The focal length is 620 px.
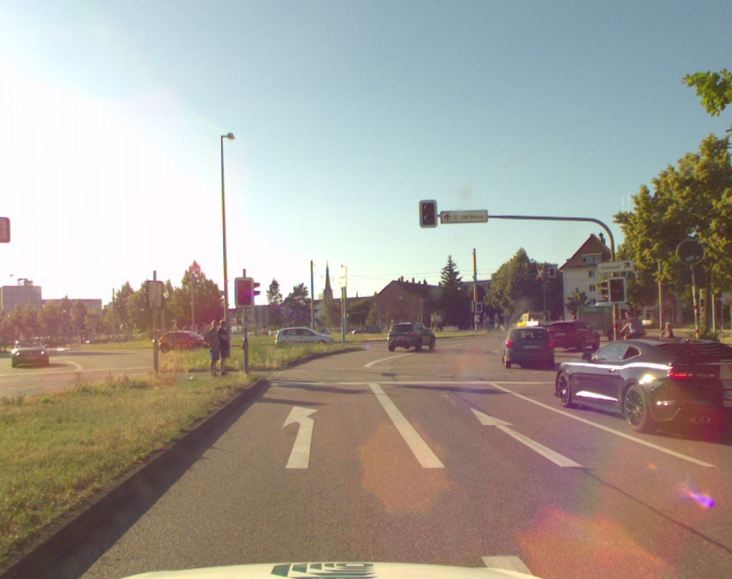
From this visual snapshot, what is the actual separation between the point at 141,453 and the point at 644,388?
23.0 feet

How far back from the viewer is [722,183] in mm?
31029

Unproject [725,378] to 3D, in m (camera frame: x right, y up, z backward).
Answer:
(4.47, -1.13, -8.22)

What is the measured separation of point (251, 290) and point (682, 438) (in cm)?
1426

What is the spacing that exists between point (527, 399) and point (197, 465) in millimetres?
8254

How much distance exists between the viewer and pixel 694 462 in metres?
7.12

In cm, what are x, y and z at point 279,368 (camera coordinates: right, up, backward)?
(-332, -291, -2280)

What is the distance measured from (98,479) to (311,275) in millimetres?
64901

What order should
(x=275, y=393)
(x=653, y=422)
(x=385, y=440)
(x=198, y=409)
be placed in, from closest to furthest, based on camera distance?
(x=385, y=440)
(x=653, y=422)
(x=198, y=409)
(x=275, y=393)

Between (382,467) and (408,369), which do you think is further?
(408,369)

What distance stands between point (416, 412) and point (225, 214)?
17.4m

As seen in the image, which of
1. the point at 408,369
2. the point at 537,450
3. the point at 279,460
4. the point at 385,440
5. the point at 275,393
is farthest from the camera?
the point at 408,369

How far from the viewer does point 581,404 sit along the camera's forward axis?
11427 millimetres

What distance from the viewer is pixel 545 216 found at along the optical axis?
78.5 feet

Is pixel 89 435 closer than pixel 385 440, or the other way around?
pixel 89 435

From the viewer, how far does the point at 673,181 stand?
32.1 m

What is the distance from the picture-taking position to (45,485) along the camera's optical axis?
16.4 feet

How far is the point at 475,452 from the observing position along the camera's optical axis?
752 centimetres

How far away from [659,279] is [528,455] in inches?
1105

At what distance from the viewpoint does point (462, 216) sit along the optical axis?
77.5ft

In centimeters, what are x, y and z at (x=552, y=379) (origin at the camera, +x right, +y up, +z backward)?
(508, -251, -1772)

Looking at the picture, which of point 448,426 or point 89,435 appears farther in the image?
point 448,426

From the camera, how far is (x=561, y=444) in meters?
8.19
